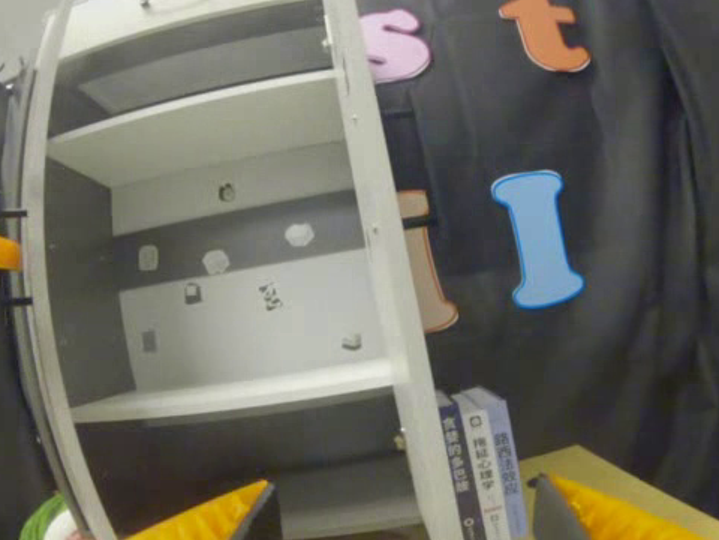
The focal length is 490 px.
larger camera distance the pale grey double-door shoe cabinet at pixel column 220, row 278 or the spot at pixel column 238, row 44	pale grey double-door shoe cabinet at pixel column 220, row 278
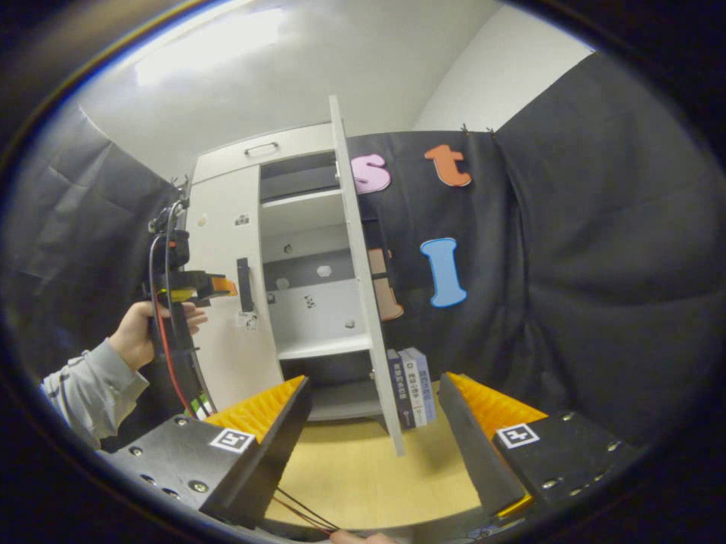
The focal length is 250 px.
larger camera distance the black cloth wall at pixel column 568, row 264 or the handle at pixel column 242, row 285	black cloth wall
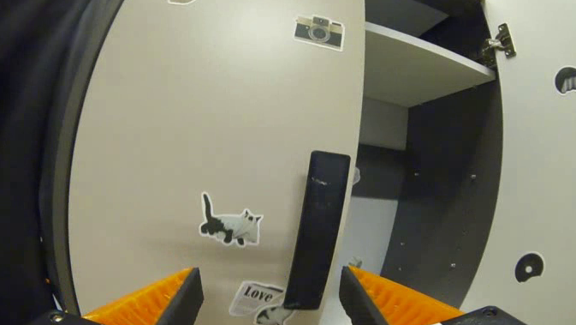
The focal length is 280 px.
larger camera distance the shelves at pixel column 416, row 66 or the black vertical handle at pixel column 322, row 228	shelves
